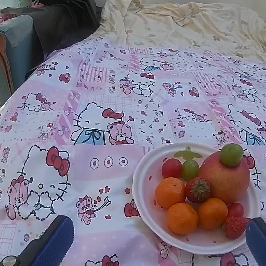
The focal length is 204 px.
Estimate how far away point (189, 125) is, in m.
0.397
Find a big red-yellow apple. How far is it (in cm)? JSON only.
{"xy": [225, 176], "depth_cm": 26.2}
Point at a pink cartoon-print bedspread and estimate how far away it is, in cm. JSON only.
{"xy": [105, 120], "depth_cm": 36.7}
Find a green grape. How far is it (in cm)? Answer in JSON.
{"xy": [231, 154], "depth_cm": 25.6}
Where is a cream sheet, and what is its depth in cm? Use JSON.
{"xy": [191, 24], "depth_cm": 111.0}
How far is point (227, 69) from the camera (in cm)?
62.7
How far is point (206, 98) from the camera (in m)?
0.492
